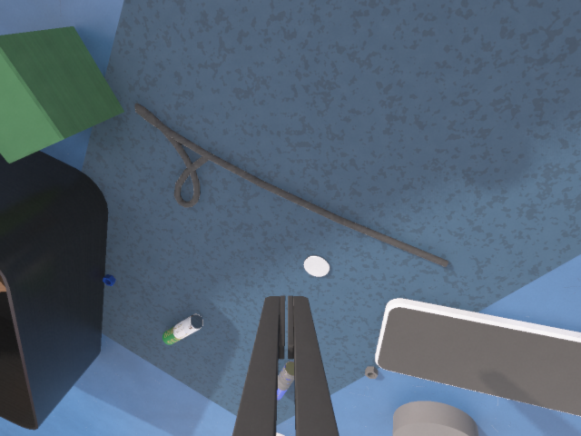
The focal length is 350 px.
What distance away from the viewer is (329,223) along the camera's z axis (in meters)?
0.234

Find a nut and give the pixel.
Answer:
(371, 372)

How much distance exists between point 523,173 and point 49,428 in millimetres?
813

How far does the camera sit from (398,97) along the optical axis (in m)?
0.181

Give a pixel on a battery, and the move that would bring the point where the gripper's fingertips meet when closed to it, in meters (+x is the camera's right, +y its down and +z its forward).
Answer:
(285,379), offset (-0.003, 0.115, 0.186)

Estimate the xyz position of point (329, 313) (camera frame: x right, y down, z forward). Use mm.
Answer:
(31, 76, 280)

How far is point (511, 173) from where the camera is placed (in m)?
0.186

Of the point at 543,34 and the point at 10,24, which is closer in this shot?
the point at 543,34

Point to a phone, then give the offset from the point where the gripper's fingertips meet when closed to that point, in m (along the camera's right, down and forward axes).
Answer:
[483,353], offset (0.137, 0.064, 0.114)

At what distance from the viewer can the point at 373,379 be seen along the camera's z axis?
309 mm

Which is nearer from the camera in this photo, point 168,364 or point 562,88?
point 562,88

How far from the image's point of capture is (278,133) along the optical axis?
209mm

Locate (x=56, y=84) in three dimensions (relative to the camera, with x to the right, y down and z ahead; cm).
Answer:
(-12.6, -7.1, 18.9)

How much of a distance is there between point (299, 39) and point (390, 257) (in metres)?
0.144

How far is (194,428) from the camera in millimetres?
464

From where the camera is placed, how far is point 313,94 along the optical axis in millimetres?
191

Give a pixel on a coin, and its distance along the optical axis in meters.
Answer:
(316, 265), 0.254 meters

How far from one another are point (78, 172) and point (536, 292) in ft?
1.073

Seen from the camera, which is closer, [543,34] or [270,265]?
[543,34]

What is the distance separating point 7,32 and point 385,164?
0.813 ft

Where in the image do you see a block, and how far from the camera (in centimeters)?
[48,91], 18.5 centimeters

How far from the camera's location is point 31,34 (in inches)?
7.16
